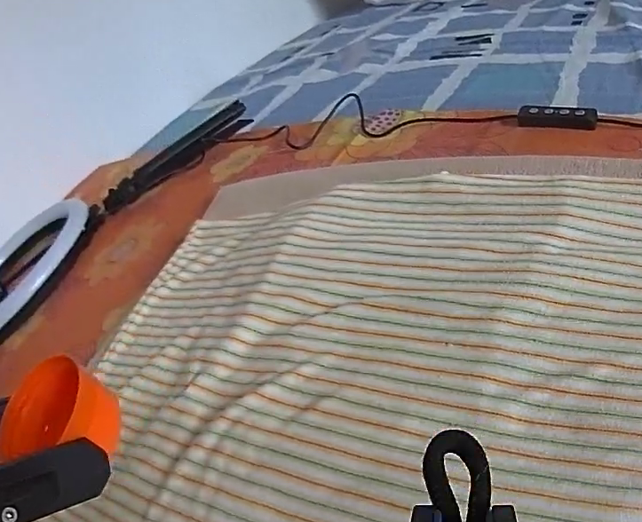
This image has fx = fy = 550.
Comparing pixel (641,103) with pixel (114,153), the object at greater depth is pixel (114,153).
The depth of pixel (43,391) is 16.4 centimeters.
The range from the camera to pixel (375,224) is 36.4 centimeters.
